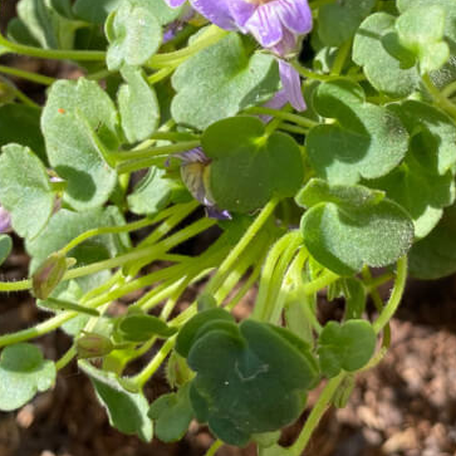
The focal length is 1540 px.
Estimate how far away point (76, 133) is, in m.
0.244
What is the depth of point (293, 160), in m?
0.241
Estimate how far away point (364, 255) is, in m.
0.230
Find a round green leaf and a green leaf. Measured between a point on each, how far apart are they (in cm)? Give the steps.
Round green leaf: at (357, 233), depth ≈ 23.2 cm
Green leaf: at (249, 378), depth ≈ 21.9 cm
Gap in the image plane ≈ 2.5 cm
Depth gap = 23.2 - 21.9 = 1.3 cm
Total distance = sqrt(gap in the image plane^2 + depth gap^2) = sqrt(2.5^2 + 1.3^2) = 2.8 cm
